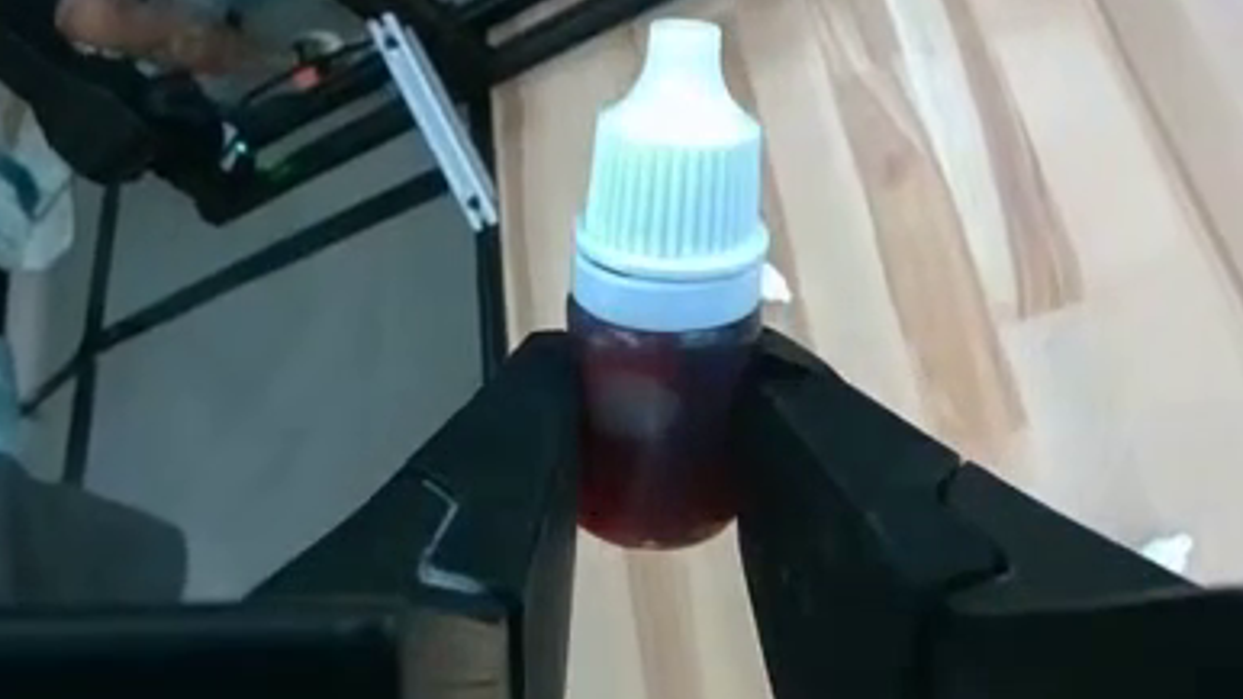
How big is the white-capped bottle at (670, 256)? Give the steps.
Physical size ≈ 4.8 cm
Opposite edges: (644, 547), (692, 24)
Size in the image = √((692 − 644)² + (547 − 24)²) = 525 px
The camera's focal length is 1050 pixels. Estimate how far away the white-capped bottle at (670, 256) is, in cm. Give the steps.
Distance = focal length × physical size ÷ size in the image = 1050 × 4.8 ÷ 525 = 9.6 cm
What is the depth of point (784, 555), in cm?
9.0
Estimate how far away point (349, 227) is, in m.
2.113
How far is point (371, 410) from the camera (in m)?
1.868
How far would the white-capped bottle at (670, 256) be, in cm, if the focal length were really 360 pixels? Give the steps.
Distance = focal length × physical size ÷ size in the image = 360 × 4.8 ÷ 525 = 3.3 cm
